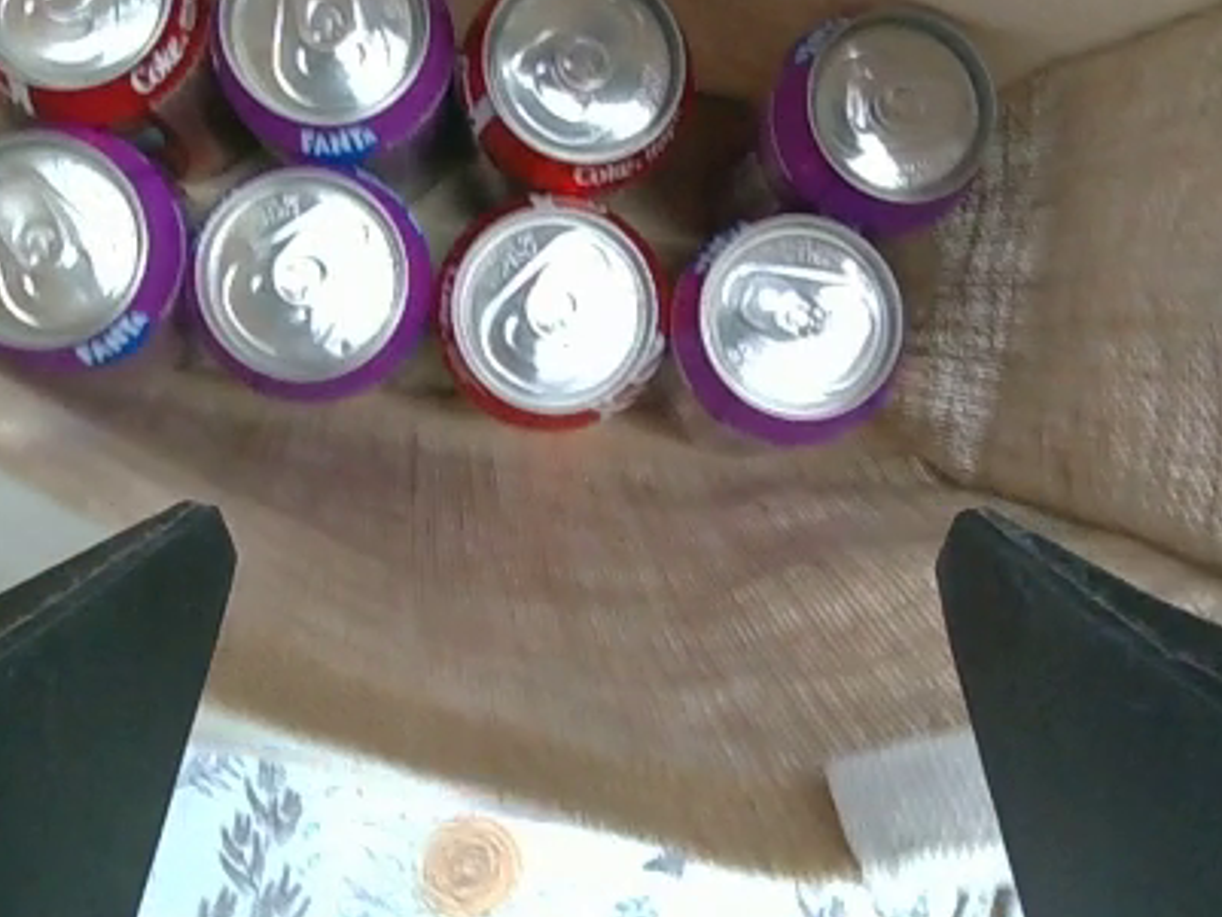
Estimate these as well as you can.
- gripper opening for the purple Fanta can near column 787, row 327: 0.06 m
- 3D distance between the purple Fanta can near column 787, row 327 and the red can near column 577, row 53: 0.09 m
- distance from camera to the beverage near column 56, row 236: 0.30 m
